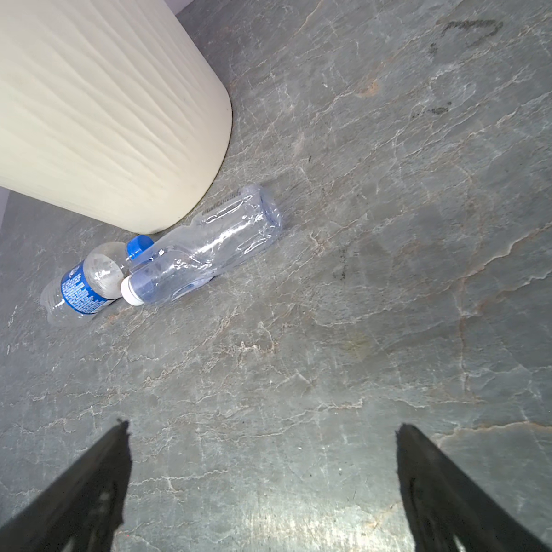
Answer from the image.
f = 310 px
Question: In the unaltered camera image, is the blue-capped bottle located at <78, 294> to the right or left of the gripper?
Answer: left

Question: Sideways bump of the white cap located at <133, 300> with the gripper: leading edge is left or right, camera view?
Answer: left

